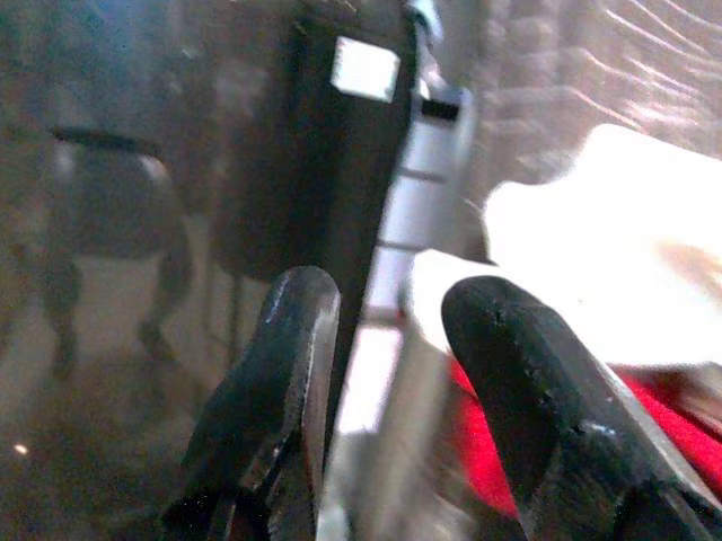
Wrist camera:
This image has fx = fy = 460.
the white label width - 6.8 centimeters
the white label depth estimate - 47.7 centimeters
